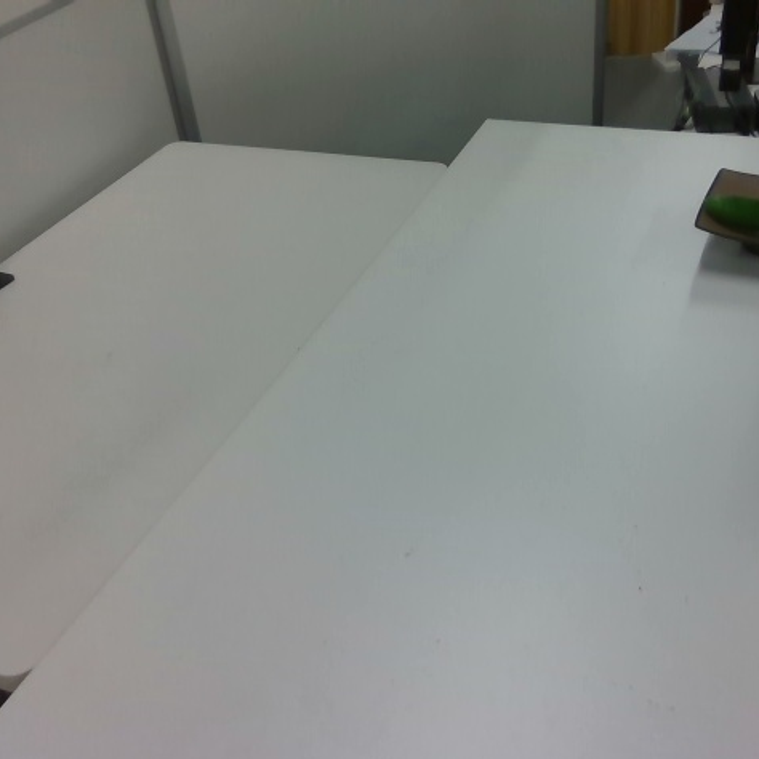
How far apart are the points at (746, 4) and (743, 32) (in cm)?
2.8
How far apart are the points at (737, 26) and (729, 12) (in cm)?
1.7
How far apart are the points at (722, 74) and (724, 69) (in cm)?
0.5
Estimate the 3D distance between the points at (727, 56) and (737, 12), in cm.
4.9
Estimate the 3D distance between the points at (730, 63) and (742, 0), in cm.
6.9
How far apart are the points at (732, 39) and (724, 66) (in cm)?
10.0
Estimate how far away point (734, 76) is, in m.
1.033
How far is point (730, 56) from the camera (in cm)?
101.7
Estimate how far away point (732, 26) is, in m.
0.990
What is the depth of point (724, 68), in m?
1.032
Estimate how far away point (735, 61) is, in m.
1.024
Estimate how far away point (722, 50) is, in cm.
100.4
